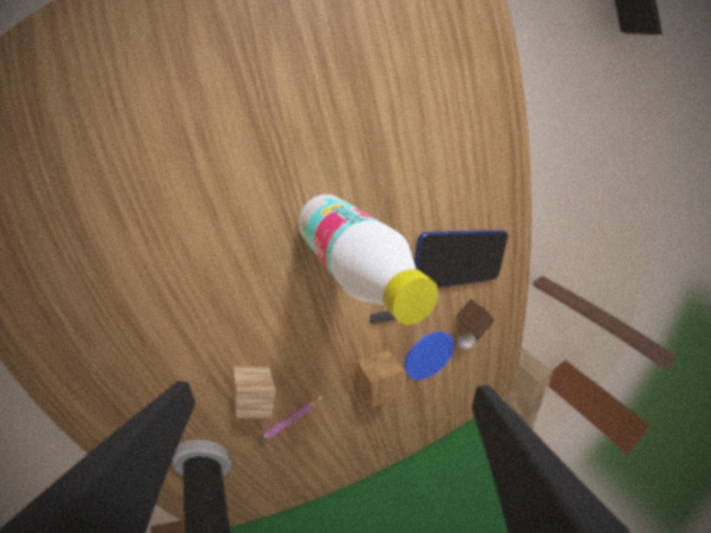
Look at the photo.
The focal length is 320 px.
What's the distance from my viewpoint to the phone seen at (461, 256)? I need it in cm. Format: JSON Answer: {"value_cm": 41.0}
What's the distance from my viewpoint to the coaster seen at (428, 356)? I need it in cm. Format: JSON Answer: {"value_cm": 46.9}
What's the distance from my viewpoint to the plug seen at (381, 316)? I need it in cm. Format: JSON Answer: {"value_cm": 40.0}
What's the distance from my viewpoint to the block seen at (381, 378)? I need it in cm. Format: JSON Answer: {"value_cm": 38.7}
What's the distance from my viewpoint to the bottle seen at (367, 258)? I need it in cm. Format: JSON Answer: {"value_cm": 20.0}
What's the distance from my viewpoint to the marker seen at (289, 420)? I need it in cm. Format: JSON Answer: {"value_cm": 40.7}
